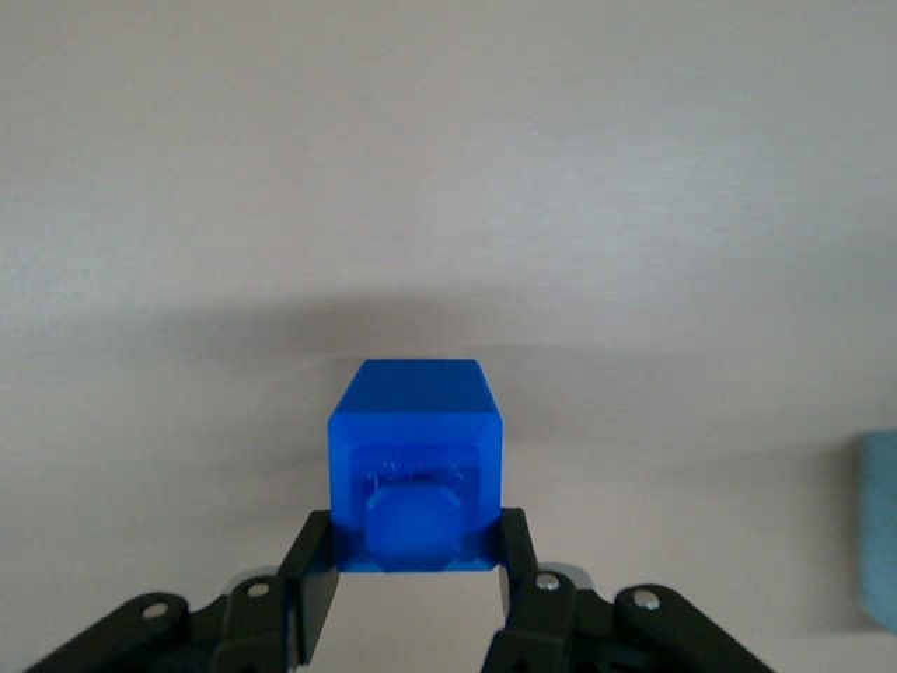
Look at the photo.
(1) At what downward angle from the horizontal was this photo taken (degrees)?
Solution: 83°
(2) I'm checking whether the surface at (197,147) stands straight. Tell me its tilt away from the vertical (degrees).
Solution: 90°
